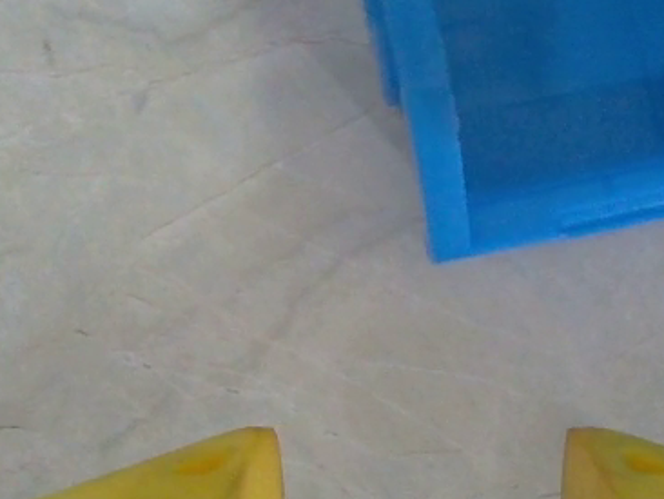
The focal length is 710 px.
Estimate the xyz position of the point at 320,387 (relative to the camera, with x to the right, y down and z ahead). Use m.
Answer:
(-0.004, 0.050, 0.266)

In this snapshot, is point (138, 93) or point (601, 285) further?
point (138, 93)

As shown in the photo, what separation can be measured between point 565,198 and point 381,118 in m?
0.087

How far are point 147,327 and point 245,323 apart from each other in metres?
0.036

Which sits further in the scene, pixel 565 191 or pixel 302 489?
pixel 302 489

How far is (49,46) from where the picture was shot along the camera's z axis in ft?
0.931

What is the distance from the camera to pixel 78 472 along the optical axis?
27.4 cm

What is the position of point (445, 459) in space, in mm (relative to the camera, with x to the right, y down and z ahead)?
(41, 76, 260)

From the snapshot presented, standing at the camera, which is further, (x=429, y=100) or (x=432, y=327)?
(x=432, y=327)

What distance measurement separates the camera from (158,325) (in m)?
0.274

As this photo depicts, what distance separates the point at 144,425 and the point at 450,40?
0.598 feet

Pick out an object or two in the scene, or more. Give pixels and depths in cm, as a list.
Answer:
- blue bin (445, 169): 17.5 cm

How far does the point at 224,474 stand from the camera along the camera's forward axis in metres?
0.079

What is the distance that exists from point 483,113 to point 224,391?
0.460ft

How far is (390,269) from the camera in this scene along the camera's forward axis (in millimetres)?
265

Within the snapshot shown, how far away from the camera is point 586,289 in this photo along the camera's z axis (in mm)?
257

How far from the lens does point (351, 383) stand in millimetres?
265

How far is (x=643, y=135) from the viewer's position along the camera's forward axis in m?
0.254
